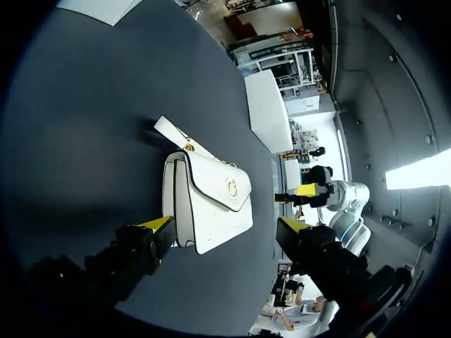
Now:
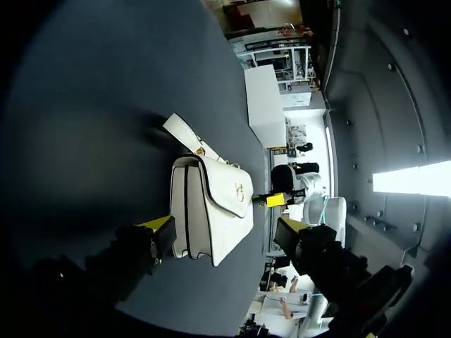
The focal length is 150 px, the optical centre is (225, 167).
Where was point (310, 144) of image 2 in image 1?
[322, 148]
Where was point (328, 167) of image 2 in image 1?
[342, 170]
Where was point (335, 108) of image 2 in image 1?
[344, 109]
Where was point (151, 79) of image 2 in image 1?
[144, 90]
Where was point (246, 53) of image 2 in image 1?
[252, 61]
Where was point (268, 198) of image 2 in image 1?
moved
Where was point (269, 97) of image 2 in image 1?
[270, 101]
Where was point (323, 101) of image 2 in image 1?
[332, 103]
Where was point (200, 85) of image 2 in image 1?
[194, 93]
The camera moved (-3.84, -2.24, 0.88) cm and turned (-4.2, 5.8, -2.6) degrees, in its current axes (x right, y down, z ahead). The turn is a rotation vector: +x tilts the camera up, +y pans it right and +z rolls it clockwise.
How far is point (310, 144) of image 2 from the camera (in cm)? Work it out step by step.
In image 1: (322, 148)
Lens distortion: too large to triangulate
Depth: about 496.8 cm
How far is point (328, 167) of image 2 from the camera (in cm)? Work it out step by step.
In image 1: (342, 170)
Lens distortion: too large to triangulate
Depth: about 482.0 cm
